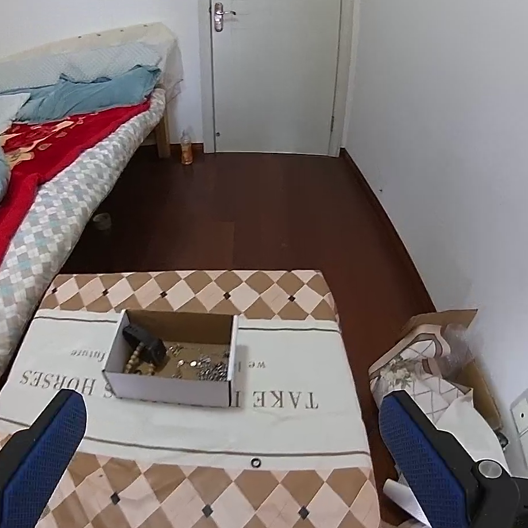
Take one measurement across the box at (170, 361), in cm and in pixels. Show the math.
Real size: about 14.2 cm
Edges: (168, 403), (173, 311)
Size in pixels = sqrt((173 - 168)^2 + (403 - 311)^2) = 92 px
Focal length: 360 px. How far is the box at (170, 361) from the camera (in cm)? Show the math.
Depth = focal length * real size / size in pixels = 360 * 14.2 / 92 = 55.6 cm
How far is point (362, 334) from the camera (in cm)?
117.3
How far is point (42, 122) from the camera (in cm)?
163.3
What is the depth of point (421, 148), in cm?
118.4
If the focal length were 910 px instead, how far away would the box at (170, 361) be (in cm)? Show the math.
Depth = focal length * real size / size in pixels = 910 * 14.2 / 92 = 140.5 cm
